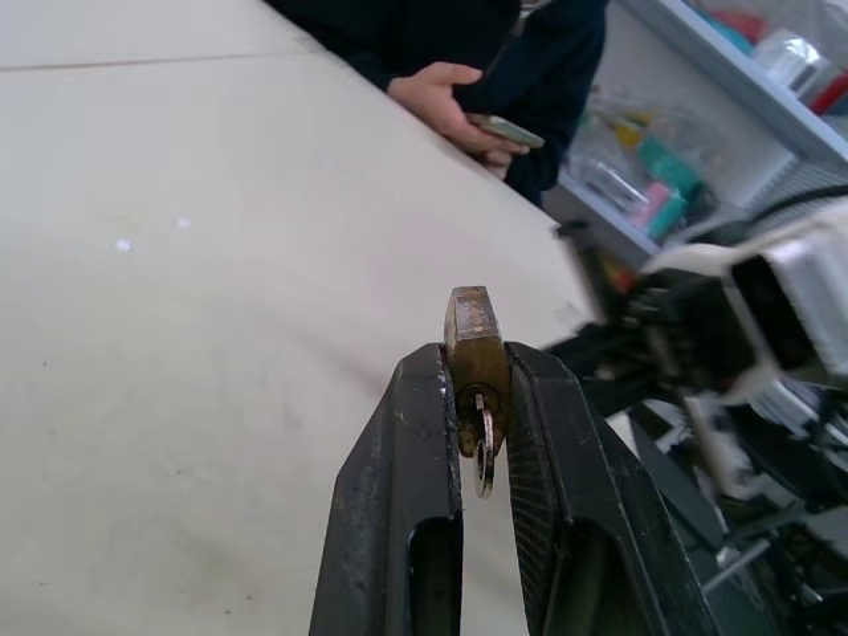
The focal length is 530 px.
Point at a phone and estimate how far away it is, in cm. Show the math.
Pixel: (498, 126)
Edges: (470, 115), (543, 144)
Apparent size = sqrt((543 - 470)^2 + (144 - 115)^2) = 79 px
True size: about 9.6 cm
Depth = focal length * true size / apparent size = 530 * 9.6 / 79 = 64.4 cm
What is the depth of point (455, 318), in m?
0.104
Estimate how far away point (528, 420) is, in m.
0.075
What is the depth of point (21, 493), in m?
0.123
